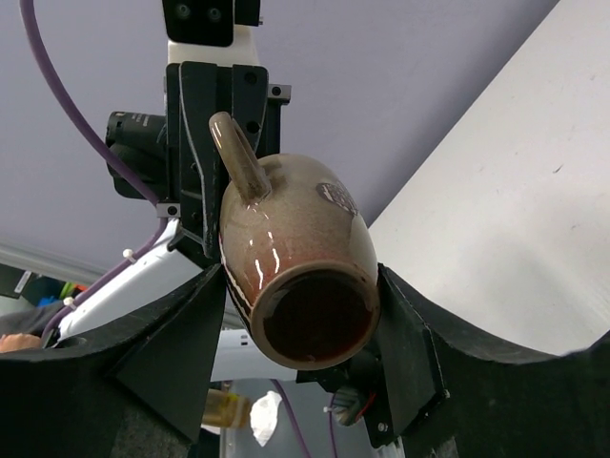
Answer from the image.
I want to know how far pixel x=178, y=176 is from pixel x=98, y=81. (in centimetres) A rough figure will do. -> 42
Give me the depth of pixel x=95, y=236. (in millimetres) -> 691
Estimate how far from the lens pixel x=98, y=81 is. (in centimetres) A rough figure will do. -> 55
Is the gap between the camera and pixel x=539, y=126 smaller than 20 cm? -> Nope
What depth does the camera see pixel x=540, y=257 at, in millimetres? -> 419
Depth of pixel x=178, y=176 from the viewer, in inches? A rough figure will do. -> 10
